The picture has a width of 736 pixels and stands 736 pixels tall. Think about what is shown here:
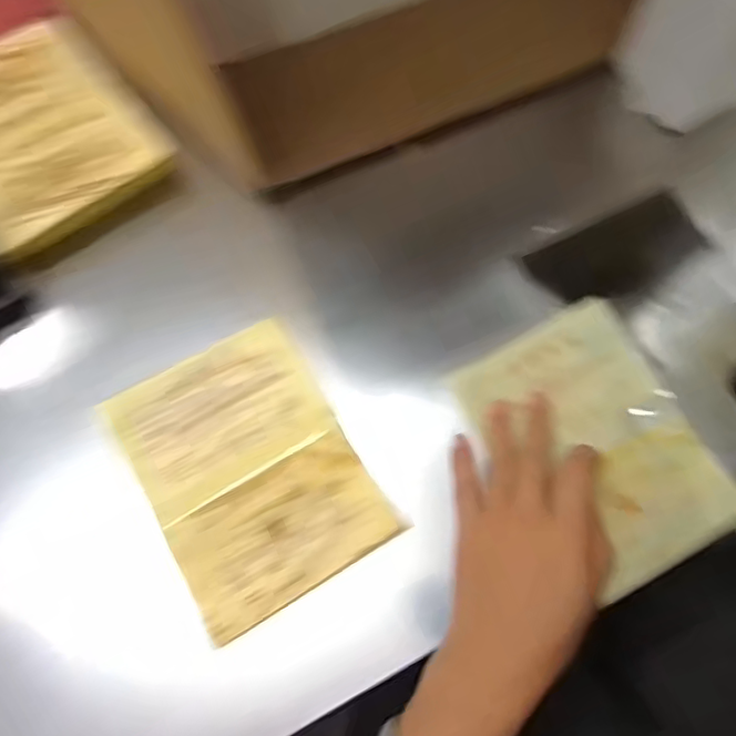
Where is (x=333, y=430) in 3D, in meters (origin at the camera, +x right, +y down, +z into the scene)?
(-0.019, 0.039, 0.380)

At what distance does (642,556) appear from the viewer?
0.335 metres

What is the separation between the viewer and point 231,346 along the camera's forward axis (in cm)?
40.4

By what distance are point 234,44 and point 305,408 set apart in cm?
23.3

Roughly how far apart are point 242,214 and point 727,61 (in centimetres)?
37.0

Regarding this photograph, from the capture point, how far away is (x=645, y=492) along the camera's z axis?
0.348 metres

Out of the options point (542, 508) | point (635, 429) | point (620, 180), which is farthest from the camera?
point (620, 180)

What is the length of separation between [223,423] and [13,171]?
21.9cm

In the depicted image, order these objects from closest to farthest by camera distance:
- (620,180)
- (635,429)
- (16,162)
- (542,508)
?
1. (542,508)
2. (635,429)
3. (16,162)
4. (620,180)

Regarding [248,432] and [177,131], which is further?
[177,131]

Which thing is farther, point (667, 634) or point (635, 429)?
point (667, 634)

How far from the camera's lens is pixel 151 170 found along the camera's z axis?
0.456 meters

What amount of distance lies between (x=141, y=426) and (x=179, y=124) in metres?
0.212

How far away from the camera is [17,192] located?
432 millimetres

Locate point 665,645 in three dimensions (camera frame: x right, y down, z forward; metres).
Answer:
(0.245, 0.229, 0.474)

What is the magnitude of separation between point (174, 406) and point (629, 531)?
280 millimetres

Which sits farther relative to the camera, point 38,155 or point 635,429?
point 38,155

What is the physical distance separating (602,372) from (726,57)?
0.238 metres

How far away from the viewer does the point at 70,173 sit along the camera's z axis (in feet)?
1.451

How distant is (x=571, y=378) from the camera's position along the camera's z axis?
379 mm

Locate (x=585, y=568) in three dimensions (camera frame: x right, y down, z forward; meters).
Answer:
(0.113, 0.104, 0.304)

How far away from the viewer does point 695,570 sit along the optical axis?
475 mm

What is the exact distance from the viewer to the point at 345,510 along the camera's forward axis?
36.7 centimetres
